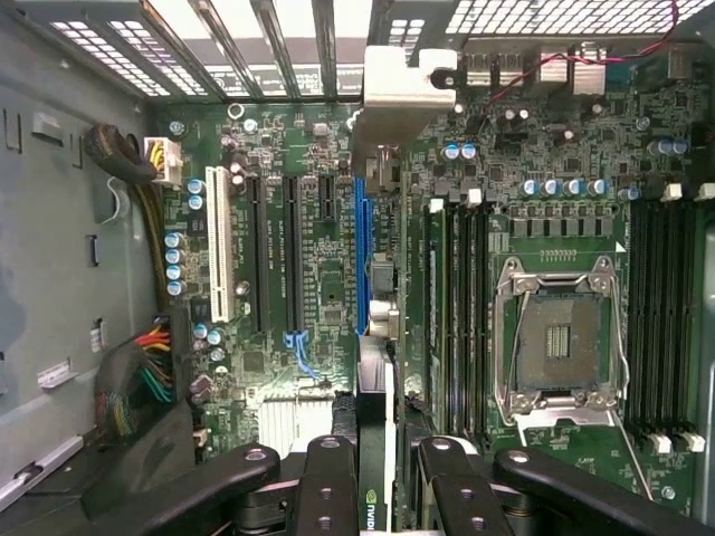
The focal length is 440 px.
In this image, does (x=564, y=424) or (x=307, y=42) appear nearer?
(x=307, y=42)

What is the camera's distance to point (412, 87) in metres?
0.109

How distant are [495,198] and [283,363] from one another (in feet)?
0.502

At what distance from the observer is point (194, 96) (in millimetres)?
238

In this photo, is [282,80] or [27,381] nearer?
[27,381]

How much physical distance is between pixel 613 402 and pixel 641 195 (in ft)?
0.410

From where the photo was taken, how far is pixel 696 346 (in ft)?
0.877

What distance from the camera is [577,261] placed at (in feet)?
0.858

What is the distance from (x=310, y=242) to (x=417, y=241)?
0.063 metres

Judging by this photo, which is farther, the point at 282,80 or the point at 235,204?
the point at 235,204

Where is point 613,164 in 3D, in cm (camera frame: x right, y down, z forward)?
(15.2, -6.4, 25.8)

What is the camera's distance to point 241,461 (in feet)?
0.312

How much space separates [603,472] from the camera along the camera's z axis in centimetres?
27.4

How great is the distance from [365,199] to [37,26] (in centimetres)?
15.7

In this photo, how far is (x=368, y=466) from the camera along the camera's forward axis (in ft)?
0.413

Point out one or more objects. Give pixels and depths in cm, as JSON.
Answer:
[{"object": "gpu", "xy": [378, 446], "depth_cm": 12.6}]

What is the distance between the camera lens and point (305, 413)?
0.261 m

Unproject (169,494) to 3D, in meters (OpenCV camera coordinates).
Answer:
(-0.036, 0.042, 0.083)
